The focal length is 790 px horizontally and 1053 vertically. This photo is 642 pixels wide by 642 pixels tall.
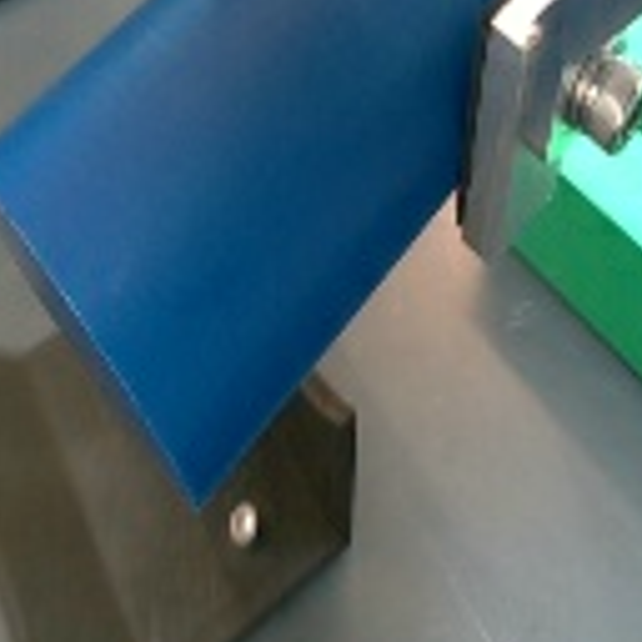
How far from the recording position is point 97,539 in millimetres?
283

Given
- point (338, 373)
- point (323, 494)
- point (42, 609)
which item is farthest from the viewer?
point (338, 373)

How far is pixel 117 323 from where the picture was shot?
111 millimetres

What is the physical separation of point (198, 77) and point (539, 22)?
5.1cm

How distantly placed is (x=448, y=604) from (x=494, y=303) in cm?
9.9

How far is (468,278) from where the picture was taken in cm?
33.5

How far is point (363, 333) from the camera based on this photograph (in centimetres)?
32.5

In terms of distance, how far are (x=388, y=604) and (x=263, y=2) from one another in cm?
19.5

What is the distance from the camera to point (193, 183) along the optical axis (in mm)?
115

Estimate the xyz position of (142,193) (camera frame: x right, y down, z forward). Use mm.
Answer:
(-26, -14, 114)

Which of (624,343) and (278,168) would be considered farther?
(624,343)

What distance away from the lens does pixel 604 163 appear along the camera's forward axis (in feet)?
0.973

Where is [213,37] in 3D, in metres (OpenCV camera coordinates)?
(-0.017, -0.034, 0.122)

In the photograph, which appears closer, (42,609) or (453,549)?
(42,609)

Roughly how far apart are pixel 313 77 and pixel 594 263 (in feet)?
0.698

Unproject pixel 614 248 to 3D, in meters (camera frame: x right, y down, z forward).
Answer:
(0.111, -0.021, 0.292)

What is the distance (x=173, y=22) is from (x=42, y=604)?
0.174 metres

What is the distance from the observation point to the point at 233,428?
0.125 metres

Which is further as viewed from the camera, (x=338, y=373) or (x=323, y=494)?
(x=338, y=373)

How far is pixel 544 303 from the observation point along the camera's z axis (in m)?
0.330

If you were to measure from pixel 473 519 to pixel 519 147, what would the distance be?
18.6 cm

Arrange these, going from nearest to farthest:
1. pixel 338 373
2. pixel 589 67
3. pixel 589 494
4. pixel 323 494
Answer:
1. pixel 589 67
2. pixel 323 494
3. pixel 589 494
4. pixel 338 373

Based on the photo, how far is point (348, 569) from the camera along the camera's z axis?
28.5 cm
